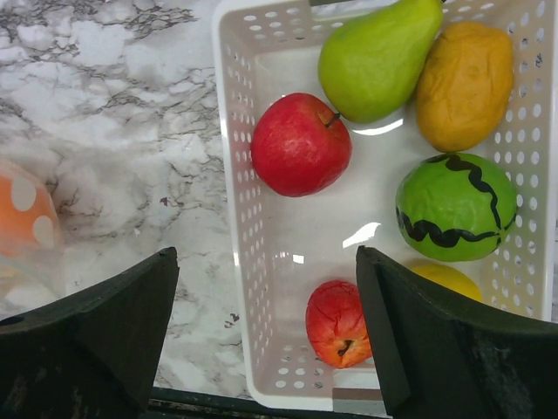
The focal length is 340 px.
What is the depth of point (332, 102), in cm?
24.9
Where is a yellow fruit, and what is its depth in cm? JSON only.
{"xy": [466, 82], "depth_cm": 22.4}
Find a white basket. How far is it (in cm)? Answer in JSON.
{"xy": [295, 243], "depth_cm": 32.1}
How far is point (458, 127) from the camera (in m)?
0.234
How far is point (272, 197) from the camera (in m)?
0.317
